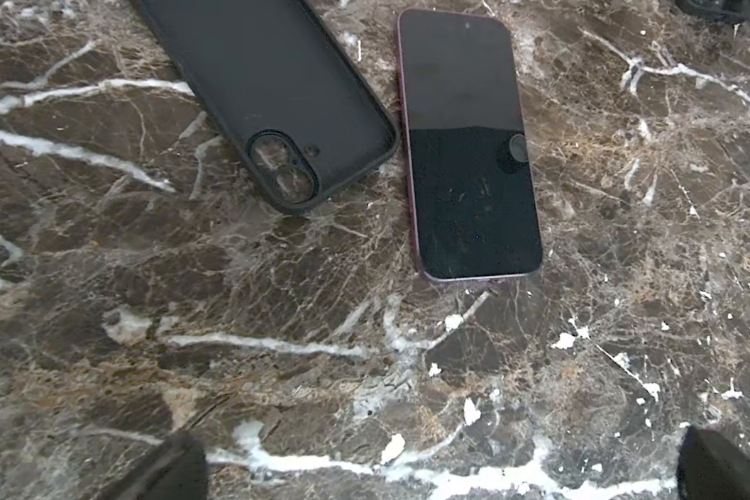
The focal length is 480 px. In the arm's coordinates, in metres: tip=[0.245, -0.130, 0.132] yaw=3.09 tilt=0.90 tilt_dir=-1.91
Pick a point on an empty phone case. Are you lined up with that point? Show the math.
Empty phone case: pixel (255, 61)
Where the gripper would land, going straight down: (339, 430)
Error right in the image: about -0.055 m
Error up in the image: about 0.159 m
Image right, in the arm's axes = (cos(yaw), sin(yaw)) = (cos(3.09), sin(3.09)) = (-0.999, 0.052)
Image up, in the arm's axes = (-sin(yaw), cos(yaw)) = (-0.052, -0.999)
Move = error right * image right + error up * image up = -0.055 * (-0.999, 0.052) + 0.159 * (-0.052, -0.999) = (0.047, -0.162) m
Goal = tip + move = (0.245, -0.130) + (0.047, -0.162) = (0.292, -0.292) m
Distance to move = sqrt(0.047^2 + (-0.162)^2) = 0.169 m
Lined up (within 0.02 m)? 0.169 >= 0.02, so no
